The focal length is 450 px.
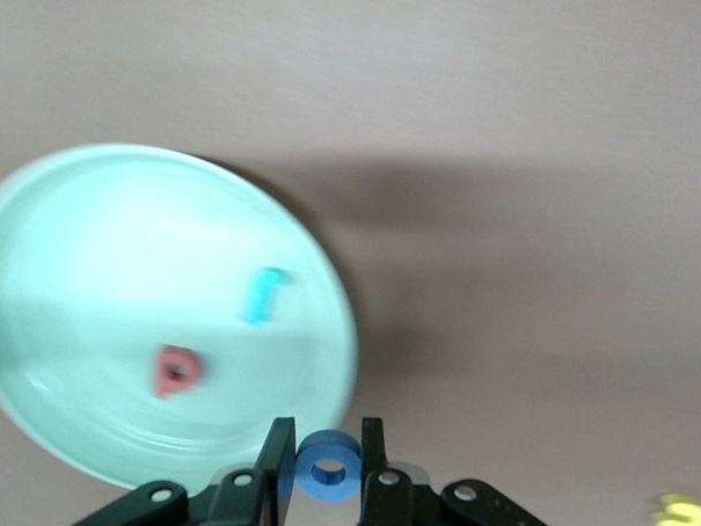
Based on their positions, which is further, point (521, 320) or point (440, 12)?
point (521, 320)

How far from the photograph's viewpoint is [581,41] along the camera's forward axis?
7.86 inches

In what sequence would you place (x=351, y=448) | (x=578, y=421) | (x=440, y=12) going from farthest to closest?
(x=578, y=421) → (x=440, y=12) → (x=351, y=448)

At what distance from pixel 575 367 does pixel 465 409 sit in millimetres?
66

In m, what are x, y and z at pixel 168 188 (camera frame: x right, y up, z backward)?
(-0.089, 0.036, -0.220)

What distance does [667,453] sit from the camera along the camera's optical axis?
261mm

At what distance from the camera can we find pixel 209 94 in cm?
21.5

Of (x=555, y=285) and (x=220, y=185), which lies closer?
(x=220, y=185)

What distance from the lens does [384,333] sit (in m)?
0.25

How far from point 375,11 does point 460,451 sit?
24.3cm

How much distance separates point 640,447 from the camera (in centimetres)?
26.1

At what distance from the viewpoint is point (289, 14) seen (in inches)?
7.97

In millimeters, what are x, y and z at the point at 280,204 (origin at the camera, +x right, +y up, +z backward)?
(-35, 30, -229)

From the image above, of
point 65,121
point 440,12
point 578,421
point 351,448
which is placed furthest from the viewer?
point 578,421

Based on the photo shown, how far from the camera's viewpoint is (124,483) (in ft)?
0.85

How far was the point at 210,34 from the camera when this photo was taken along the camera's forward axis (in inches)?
8.14

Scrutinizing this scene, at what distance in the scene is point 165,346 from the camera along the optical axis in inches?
9.90

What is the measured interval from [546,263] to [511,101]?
0.08m

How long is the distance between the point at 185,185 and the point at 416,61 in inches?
4.85

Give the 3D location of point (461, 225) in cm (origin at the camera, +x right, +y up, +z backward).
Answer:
(5.6, 1.9, -22.7)

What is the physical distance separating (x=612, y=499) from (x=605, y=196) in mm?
193

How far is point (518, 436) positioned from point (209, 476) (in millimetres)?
185
